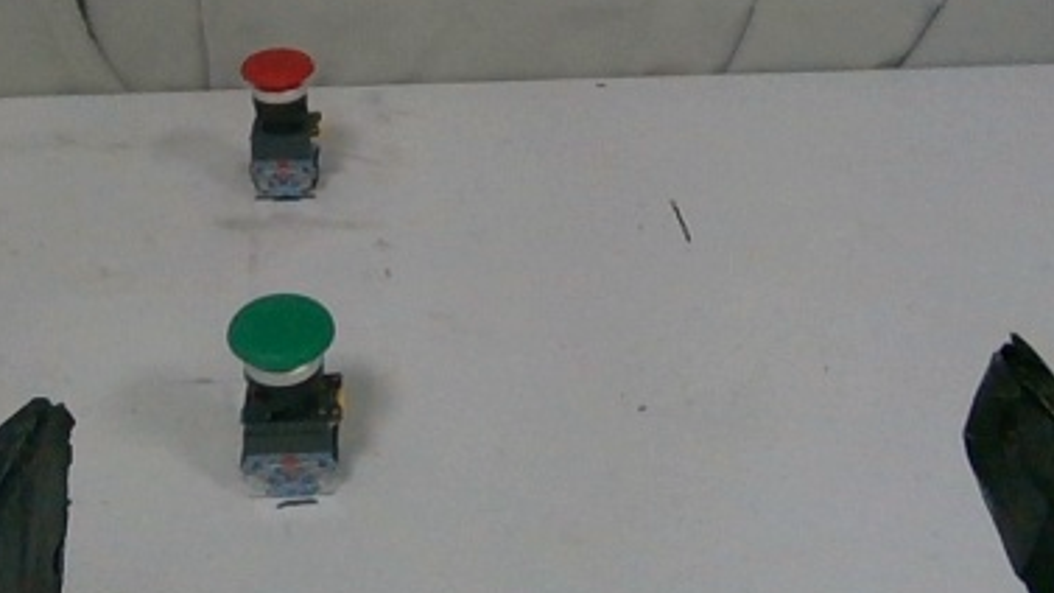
the on-screen vertical direction for getting the green button located at [280, 334] to the red-capped button located at [280, 68] is up
Against the green button located at [280, 334], in depth from the camera, the red-capped button located at [280, 68] is farther.
To be horizontally centred in the photo, the green button located at [280, 334] would need to move right.
Centring the red-capped button located at [280, 68] horizontally in the photo means moving it to the right.
